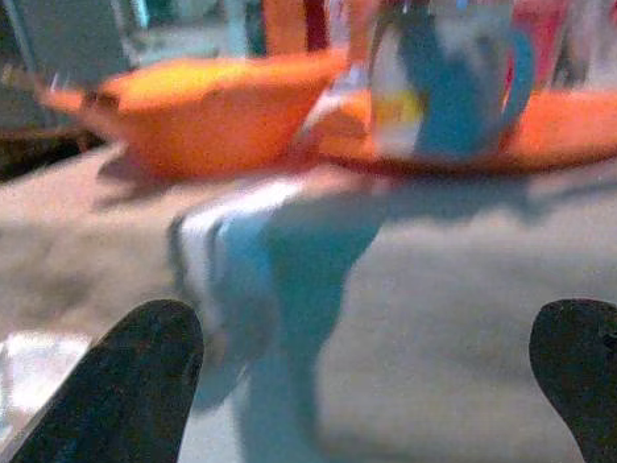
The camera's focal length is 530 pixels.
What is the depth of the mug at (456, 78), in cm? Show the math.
True span: about 8.8 cm
Edge pixels: (369, 74), (532, 82)
Apparent span = sqrt((532 - 369)^2 + (82 - 74)^2) = 163 px
Distance = focal length * true span / apparent span = 530 * 8.8 / 163 = 28.6 cm
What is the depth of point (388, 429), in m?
0.28
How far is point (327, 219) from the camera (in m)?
0.25
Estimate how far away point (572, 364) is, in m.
0.09
